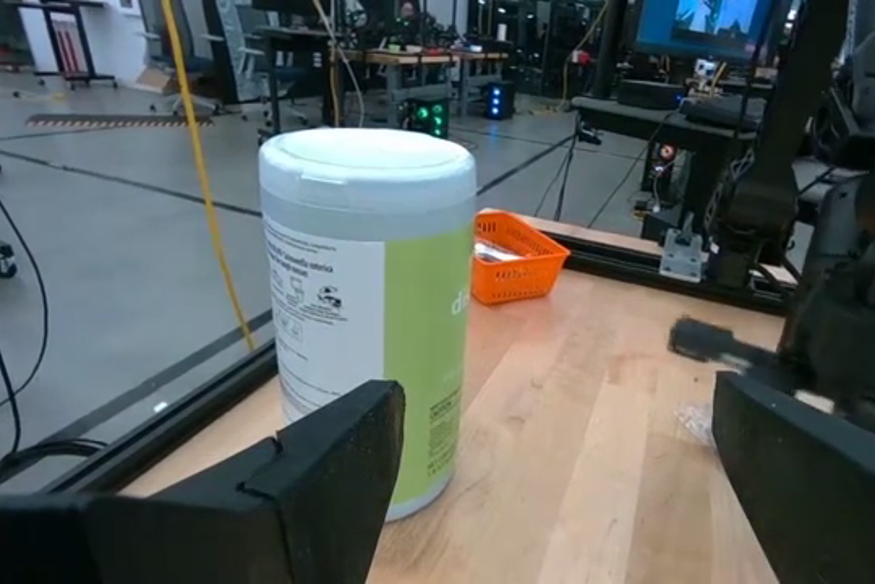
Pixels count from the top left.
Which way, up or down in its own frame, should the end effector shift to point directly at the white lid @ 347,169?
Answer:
Up.
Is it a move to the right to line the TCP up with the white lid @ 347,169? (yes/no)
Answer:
No
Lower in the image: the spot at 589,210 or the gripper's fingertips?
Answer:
The gripper's fingertips.
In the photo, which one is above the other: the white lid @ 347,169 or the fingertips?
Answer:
The white lid @ 347,169.
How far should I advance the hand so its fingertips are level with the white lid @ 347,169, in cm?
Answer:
13.5 cm forward.
